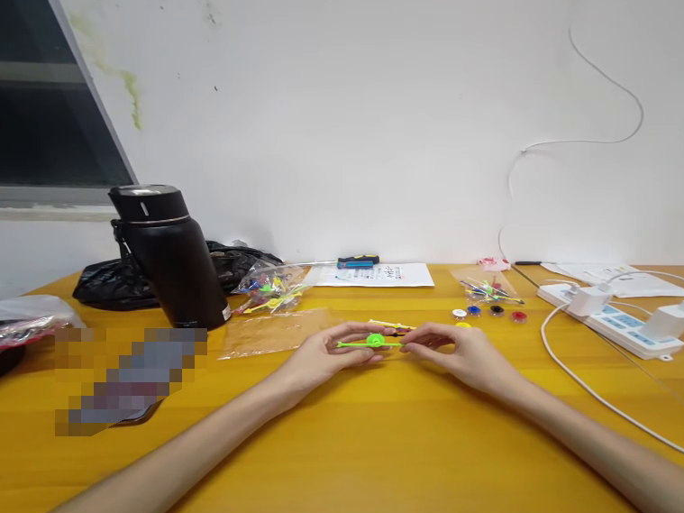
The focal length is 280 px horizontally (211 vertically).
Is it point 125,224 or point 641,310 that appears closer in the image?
point 125,224

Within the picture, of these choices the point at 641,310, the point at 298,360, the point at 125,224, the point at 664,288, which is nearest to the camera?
the point at 298,360

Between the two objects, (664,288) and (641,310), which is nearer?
(641,310)

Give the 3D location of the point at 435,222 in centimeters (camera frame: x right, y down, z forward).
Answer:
(22.6, -10.8, 65.6)

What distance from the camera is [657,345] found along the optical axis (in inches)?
13.34

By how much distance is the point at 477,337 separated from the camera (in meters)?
0.303

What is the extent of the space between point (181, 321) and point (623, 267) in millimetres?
957

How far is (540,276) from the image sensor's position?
61.4 centimetres

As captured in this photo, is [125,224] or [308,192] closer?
[125,224]

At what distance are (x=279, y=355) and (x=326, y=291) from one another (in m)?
0.206

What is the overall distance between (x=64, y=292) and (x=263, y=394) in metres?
0.502

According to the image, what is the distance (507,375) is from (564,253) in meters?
0.575

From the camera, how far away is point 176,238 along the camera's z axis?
40.0 centimetres

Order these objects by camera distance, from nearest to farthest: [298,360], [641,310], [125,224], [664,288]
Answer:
[298,360] < [125,224] < [641,310] < [664,288]

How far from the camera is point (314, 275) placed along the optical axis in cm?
64.6

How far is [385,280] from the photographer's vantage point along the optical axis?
61.5cm

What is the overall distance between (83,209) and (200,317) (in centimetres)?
56.8

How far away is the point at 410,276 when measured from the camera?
2.050ft

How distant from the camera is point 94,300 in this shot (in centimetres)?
55.0

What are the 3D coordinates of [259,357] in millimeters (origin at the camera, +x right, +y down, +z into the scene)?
(-108, 182, 398)

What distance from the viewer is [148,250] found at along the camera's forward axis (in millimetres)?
399

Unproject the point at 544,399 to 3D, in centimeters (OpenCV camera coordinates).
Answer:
(19.4, 18.2, 24.1)

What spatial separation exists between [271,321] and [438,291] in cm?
32.8
